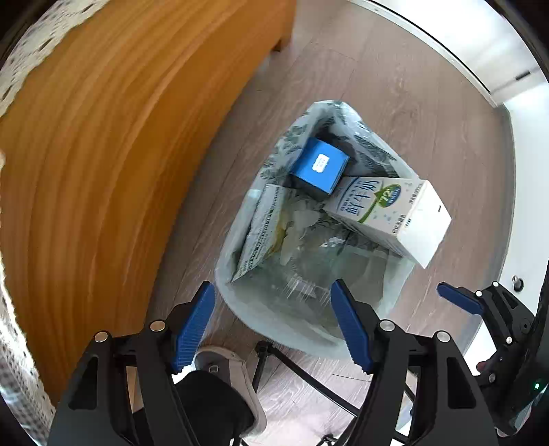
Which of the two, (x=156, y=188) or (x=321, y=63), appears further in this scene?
(x=321, y=63)

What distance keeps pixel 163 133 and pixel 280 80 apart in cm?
36.2

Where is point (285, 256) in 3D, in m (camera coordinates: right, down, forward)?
(0.027, 0.050, 0.401)

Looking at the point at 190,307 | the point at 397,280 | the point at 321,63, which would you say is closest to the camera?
the point at 190,307

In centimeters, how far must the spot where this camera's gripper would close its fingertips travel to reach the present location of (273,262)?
26.6

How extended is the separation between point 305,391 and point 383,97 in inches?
32.08

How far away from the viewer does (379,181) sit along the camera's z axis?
249 millimetres

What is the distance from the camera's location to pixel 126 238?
0.22 metres

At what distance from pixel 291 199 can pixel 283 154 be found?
0.12m

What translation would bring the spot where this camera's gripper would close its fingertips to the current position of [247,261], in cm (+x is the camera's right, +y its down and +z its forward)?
(-3.1, 0.6, 15.0)

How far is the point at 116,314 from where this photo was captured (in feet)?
0.81

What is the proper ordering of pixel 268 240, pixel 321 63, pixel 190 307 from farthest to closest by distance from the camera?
pixel 321 63 → pixel 268 240 → pixel 190 307

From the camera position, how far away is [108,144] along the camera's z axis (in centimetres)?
13.0

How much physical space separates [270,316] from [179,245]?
28.2cm

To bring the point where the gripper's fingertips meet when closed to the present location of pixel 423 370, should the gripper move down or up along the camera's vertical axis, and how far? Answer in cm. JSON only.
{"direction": "down", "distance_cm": 2.5}

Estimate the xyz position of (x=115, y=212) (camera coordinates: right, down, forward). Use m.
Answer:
(-0.168, -0.020, 0.183)

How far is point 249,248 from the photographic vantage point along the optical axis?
0.869 feet

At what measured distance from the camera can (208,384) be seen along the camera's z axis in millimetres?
293

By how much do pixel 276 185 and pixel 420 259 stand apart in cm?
19.4

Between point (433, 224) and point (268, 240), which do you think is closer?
point (433, 224)

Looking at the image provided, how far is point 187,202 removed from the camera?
429 mm

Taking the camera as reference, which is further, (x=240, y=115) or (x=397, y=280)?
(x=240, y=115)

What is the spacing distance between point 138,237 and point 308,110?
272 mm

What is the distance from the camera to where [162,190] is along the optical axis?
0.891 feet

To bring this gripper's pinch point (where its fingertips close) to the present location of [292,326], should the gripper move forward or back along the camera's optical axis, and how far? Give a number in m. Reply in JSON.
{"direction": "forward", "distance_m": 0.117}

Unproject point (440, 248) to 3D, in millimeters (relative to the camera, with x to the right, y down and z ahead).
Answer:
(454, 47, 434)

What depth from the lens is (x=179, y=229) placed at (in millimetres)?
430
